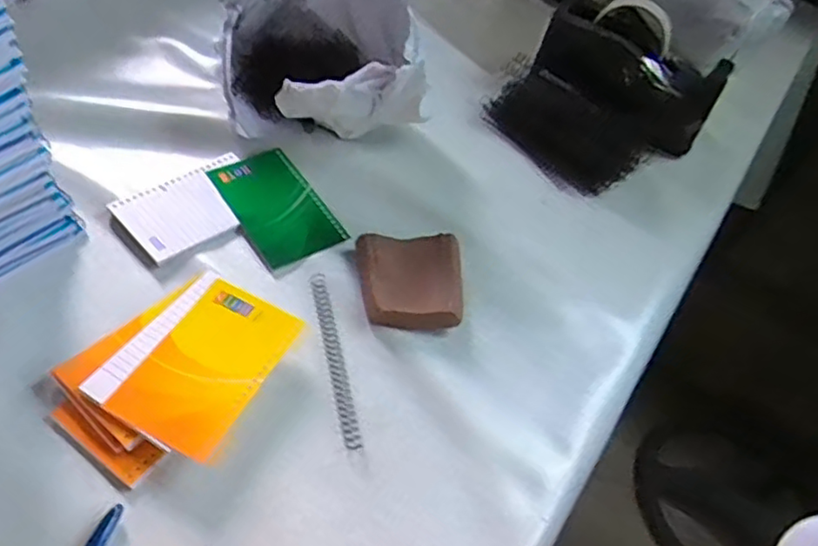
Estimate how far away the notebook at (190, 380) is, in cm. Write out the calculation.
Edge pixels: (233, 285), (129, 429)
Real size ~ 12.5 cm
Size in the image = sqrt((233 - 129)**2 + (429 - 285)**2) = 178 px
Focal length ~ 630 px
Depth = focal length * real size / size in the image = 630 * 12.5 / 178 = 44.2 cm
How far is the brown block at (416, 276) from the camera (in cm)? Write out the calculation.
Edge pixels: (360, 282), (463, 282)
Real size ~ 8.6 cm
Size in the image = 463 - 360 = 103 px
Depth = focal length * real size / size in the image = 630 * 8.6 / 103 = 52.6 cm
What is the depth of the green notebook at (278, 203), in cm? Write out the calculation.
Edge pixels: (244, 158), (312, 255)
Real size ~ 10.7 cm
Size in the image = sqrt((312 - 244)**2 + (255 - 158)**2) = 118 px
Depth = focal length * real size / size in the image = 630 * 10.7 / 118 = 57.1 cm
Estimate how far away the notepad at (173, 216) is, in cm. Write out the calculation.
Edge pixels: (110, 214), (239, 159)
Real size ~ 12.4 cm
Size in the image = sqrt((239 - 110)**2 + (214 - 159)**2) = 140 px
Depth = focal length * real size / size in the image = 630 * 12.4 / 140 = 55.8 cm
